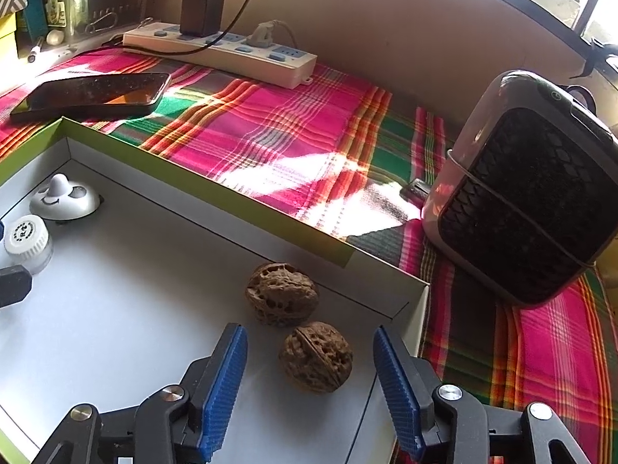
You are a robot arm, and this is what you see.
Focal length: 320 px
Question: Suppose you trimmed away the right half of the picture. Would most of the white knobbed gadget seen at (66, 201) remain?
Answer: yes

Question: Viewing this photo the right way up, on which side of the white knobbed gadget does the brown wrinkled walnut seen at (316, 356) appear: right or left?
Answer: right

